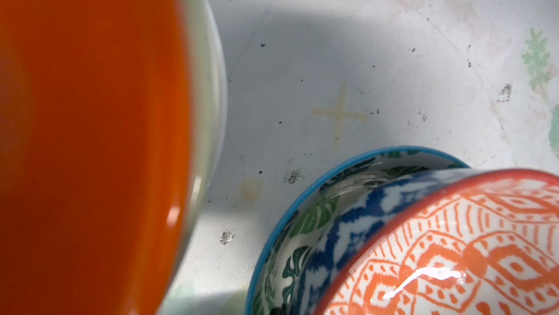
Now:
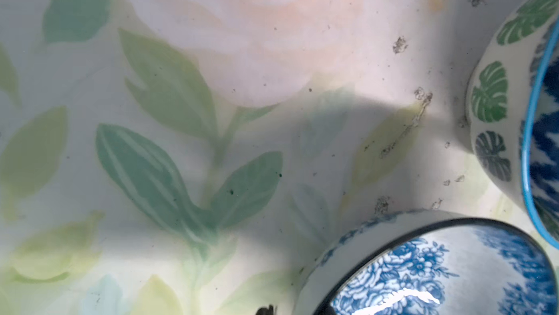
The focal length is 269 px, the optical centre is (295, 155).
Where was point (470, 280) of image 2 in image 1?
out of view
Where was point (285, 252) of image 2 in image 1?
out of view
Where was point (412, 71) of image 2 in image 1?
[247, 251]
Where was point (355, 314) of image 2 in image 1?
out of view
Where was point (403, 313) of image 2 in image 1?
out of view
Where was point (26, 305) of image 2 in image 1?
out of view
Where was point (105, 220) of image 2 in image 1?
out of view
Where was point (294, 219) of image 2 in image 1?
out of view
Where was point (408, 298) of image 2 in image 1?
out of view
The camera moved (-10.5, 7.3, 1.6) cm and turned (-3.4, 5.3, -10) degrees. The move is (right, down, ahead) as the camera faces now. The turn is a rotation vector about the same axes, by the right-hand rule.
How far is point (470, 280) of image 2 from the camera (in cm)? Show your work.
Match in image 1: out of view, so can't triangulate
Depth by eye ≈ 12.6 cm
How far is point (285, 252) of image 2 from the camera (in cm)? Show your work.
Match in image 1: out of view, so can't triangulate
Depth by eye ≈ 13.6 cm
